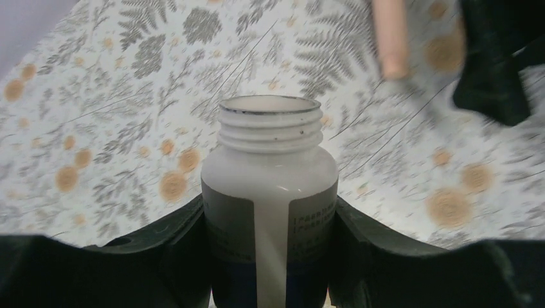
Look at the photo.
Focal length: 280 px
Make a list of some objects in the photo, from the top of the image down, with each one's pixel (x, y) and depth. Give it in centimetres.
light wooden stick: [389, 15], 30.0 cm
black plastic part: [504, 38], 17.7 cm

